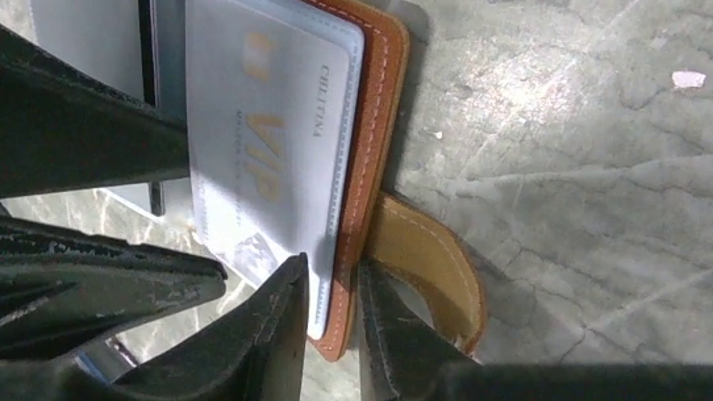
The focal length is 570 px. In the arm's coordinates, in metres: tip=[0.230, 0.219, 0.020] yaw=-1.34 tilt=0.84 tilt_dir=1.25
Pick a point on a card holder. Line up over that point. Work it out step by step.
Card holder: pixel (386, 233)
Where the gripper would land: (330, 270)
Offset right in the picture ≈ 0.014 m
Offset up in the picture ≈ 0.014 m
Picture right, in the arm's axes = (cos(yaw), sin(yaw)) = (cos(-1.34), sin(-1.34)) = (0.229, -0.973)
Picture up, in the arm's axes = (-sin(yaw), cos(yaw)) = (0.973, 0.229)
Move = offset right * picture right + offset up * picture up = 0.014 * (0.229, -0.973) + 0.014 * (0.973, 0.229) = (0.017, -0.010) m
New position = tip + move = (0.230, 0.219) + (0.017, -0.010) = (0.247, 0.209) m
Distance to move = sqrt(0.017^2 + (-0.010)^2) = 0.01972 m
Already lined up (within 0.02 m)? 0.01972 < 0.02, so yes
